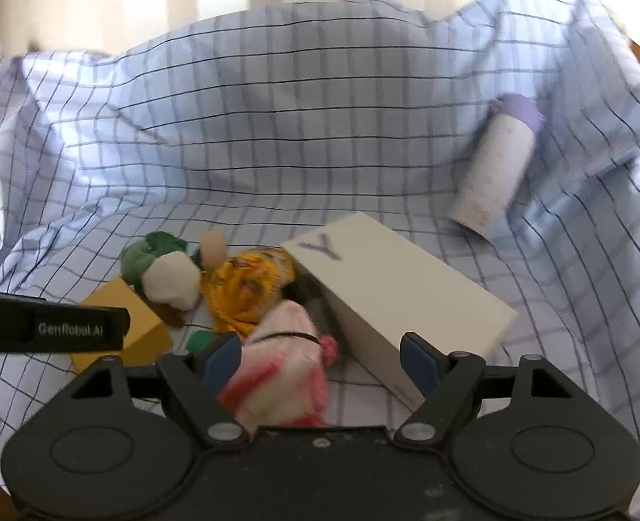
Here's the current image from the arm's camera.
(1) Okay, how far behind the white box @ (403, 292) does the surface at (322, 116) sit? Tell me briefly.
Solution: Depth difference is 16.0 centimetres.
(2) At what distance from the camera does the pink-and-white soft toy @ (284, 376) appear? Tell me briefly.
Solution: It's roughly 16.8 centimetres from the lens.
(3) what is distance of the surface at (403, 147) to the camera
Tell me briefly.
Solution: The camera is 39.5 centimetres from the surface at (403, 147).
(4) The pink-and-white soft toy @ (284, 376) is how far from the surface at (196, 59)? Tell me briefly.
Solution: My estimate is 38.5 centimetres.
(5) does the checked sheet @ (271, 142) sit further than 100 centimetres away from the lens
Solution: No
(6) Tell me if the surface at (248, 499) is farther away than the surface at (196, 59).
Solution: No
(7) Taking depth into account, what's the distance between the white box @ (403, 292) and the checked sheet @ (271, 142)? Tell me briefly.
Solution: Close to 28.3 centimetres.
(8) how far away is the surface at (294, 181) from the surface at (403, 147)
Tell me briefly.
Solution: It's about 15.1 centimetres.
